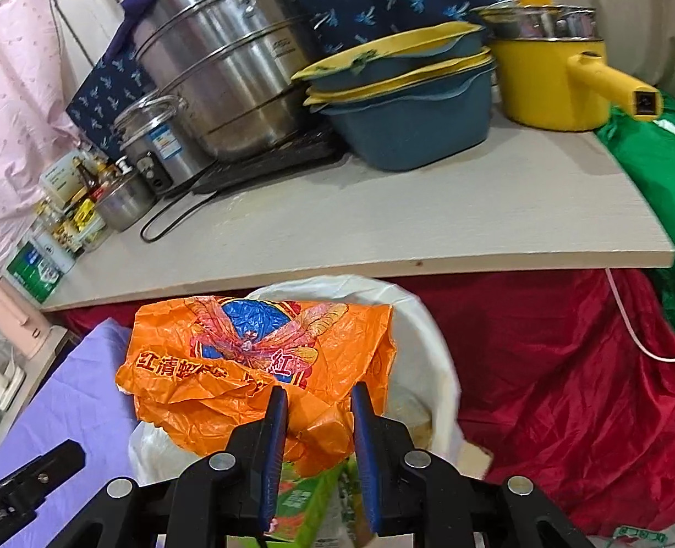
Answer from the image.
Depth-wise, which is further back, the point at 336,84 or the point at 435,510?
The point at 336,84.
Depth-wise, which is further back, the point at 544,369 or the point at 206,154?
The point at 206,154.
Depth-wise, which is further back, the point at 215,376 or the point at 535,389?
The point at 535,389.
In the actual world, the point at 535,389 is how far from the point at 435,510 in centimetres?
About 57.3cm.
Say whether the point at 72,463 is located less than 8cm from the camera that shot this. Reply YES or NO.
NO.
